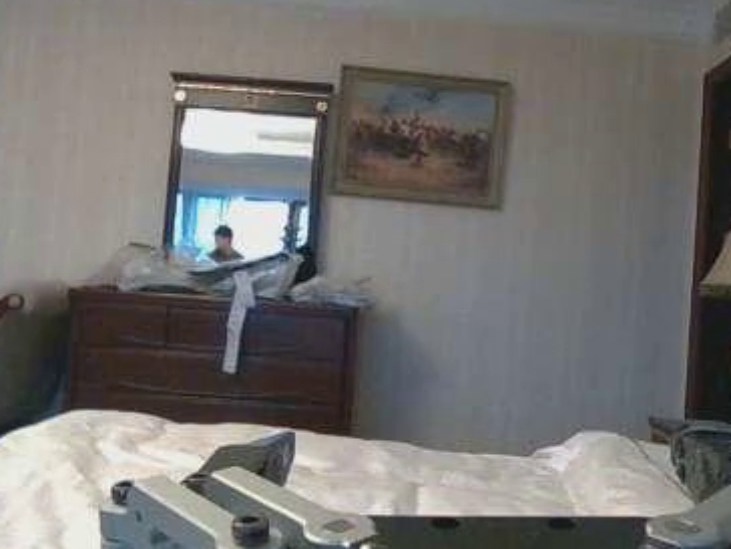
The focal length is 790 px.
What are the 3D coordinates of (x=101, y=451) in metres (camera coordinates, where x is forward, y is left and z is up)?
(1.527, 0.490, -0.331)

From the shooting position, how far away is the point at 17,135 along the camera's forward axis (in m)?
3.853

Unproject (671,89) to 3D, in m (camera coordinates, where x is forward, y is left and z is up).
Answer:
(3.737, -1.514, 0.916)

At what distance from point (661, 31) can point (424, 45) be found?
1180 mm

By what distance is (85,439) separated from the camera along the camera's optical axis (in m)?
1.594

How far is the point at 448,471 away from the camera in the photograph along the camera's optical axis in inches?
60.48

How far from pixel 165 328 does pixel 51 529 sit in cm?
231.5

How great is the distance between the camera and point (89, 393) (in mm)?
3319

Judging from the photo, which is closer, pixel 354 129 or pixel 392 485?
pixel 392 485

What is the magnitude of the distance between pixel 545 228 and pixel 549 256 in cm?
13.8

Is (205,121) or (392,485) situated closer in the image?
(392,485)

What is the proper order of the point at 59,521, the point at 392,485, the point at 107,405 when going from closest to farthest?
1. the point at 59,521
2. the point at 392,485
3. the point at 107,405

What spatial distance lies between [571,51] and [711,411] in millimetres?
1849

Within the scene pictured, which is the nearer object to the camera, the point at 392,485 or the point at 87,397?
the point at 392,485

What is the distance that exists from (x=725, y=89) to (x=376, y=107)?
165.2 centimetres

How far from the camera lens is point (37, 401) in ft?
11.286

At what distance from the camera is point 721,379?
3499 mm

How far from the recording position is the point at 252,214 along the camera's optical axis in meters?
3.763

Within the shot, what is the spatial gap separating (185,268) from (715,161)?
2481 mm

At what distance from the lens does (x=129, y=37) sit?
3.844 metres

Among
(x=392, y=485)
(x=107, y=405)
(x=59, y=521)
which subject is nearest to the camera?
(x=59, y=521)

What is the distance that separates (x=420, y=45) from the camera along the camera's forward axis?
378.8 cm

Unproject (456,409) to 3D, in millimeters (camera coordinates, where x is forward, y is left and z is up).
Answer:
(3733, -442, -642)
